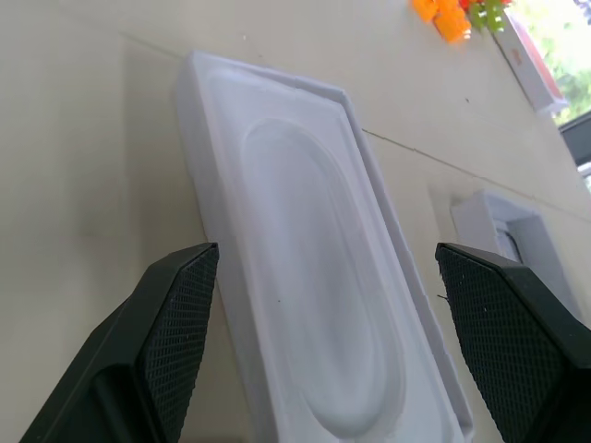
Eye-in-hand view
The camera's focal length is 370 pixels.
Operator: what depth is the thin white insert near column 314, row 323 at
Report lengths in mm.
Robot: About 128 mm.
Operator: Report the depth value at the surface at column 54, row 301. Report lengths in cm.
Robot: About 9.9 cm.
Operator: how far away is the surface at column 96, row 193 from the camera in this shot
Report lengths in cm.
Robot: About 11.6 cm.
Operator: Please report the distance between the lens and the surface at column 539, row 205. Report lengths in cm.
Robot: About 39.4 cm.
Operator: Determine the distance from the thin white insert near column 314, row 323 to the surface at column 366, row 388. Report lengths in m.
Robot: About 0.032 m.
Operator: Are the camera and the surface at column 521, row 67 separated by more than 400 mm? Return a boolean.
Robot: True
